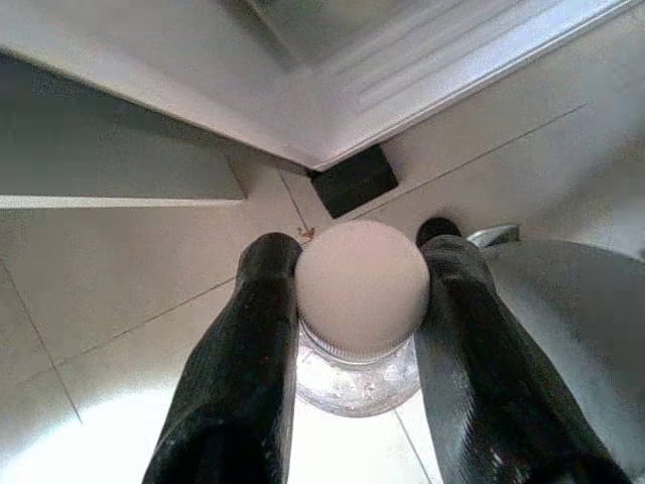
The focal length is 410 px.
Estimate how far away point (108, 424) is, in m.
0.76
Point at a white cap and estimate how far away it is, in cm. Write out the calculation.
Pixel: (361, 274)
Endpoints: (357, 222), (369, 358)
Span in the image = √((369 - 357)² + (358 - 222)²) = 137 px
Real span ≈ 2.8 cm
Depth = focal length × real span / span in the image = 410 × 2.8 / 137 = 8.4 cm
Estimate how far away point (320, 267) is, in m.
0.08
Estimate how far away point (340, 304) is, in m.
0.08
